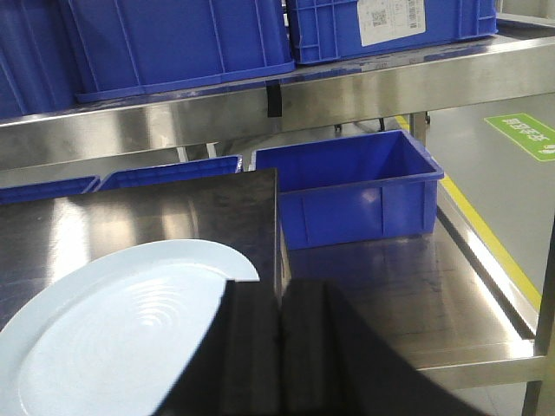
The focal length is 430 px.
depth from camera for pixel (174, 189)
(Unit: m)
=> 0.546 m.
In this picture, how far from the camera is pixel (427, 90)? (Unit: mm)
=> 510 mm.
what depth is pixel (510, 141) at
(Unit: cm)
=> 257.1 cm.
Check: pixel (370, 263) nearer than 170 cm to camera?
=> Yes.
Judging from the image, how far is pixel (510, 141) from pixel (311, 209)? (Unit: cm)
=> 198.5 cm.
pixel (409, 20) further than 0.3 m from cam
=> Yes.
